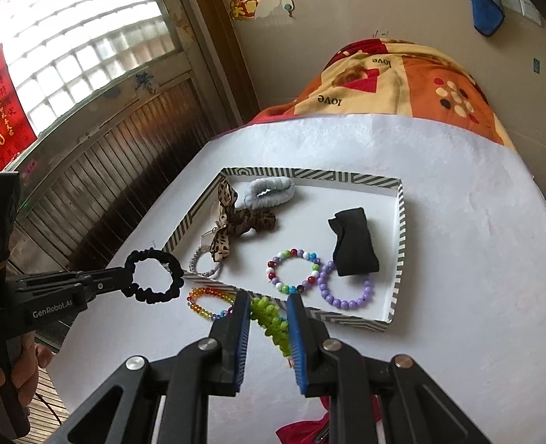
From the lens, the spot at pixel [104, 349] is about 0.267 metres away.
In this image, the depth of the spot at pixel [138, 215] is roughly 0.564 metres.
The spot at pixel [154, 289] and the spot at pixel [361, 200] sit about 0.356 metres from each other.
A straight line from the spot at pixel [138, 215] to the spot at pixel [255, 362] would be 0.511 metres long.
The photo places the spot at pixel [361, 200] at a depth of 0.355 metres.
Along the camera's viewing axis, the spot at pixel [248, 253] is 0.336 metres out.
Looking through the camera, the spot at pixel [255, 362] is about 0.229 metres away.
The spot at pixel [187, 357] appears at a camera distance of 0.066 metres.
